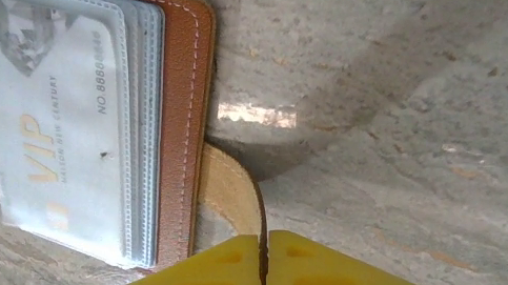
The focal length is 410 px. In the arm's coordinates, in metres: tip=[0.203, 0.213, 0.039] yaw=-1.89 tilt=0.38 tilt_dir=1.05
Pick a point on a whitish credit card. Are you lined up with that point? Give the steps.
Whitish credit card: at (48, 119)
Where the gripper would land: (299, 188)
Offset right in the image ≈ -0.074 m
Offset up in the image ≈ 0.018 m
Image right, in the arm's axes = (cos(yaw), sin(yaw)) = (cos(-1.89), sin(-1.89)) = (-0.314, -0.949)
Image up, in the arm's axes = (-sin(yaw), cos(yaw)) = (0.949, -0.314)
Move = offset right · image right + offset up · image up = -0.074 · (-0.314, -0.949) + 0.018 · (0.949, -0.314) = (0.040, 0.065) m
Target = tip + move = (0.203, 0.213) + (0.040, 0.065) = (0.243, 0.278) m
Length of the move = √(0.040² + 0.065²) = 0.076 m
Lined up (within 0.02 m)? 0.076 ≥ 0.02, so no
